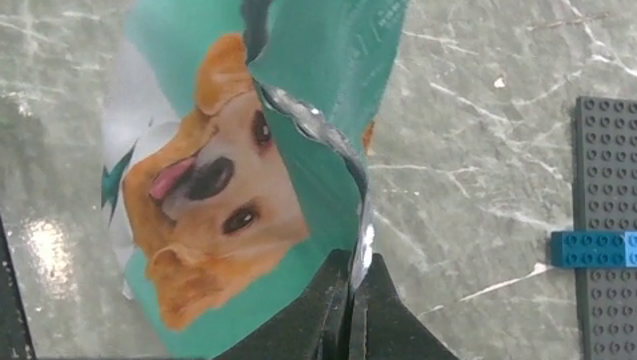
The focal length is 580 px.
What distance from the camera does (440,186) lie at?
51.0 centimetres

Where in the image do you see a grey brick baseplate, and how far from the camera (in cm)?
(636, 174), 52.1 cm

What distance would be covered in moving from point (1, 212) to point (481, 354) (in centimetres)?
40.2

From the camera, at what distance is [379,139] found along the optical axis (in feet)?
1.668

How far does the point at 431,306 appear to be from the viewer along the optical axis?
49.3 cm

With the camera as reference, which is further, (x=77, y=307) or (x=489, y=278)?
(x=489, y=278)

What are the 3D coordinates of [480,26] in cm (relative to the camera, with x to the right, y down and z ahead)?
(15.4, -14.6, 54.0)

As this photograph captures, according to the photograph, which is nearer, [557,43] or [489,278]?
[489,278]

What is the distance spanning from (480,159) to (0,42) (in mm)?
406

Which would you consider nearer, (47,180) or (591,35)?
(47,180)

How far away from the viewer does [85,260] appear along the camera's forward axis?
0.460 meters

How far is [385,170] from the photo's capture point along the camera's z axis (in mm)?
505

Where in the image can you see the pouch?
(243,180)

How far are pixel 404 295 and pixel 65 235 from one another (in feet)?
0.896

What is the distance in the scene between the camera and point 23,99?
47.1 cm

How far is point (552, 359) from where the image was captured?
0.503 metres

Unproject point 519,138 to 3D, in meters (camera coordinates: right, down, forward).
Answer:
(0.189, -0.040, 0.529)

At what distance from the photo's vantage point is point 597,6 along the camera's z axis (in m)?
0.564

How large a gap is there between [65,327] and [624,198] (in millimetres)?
489
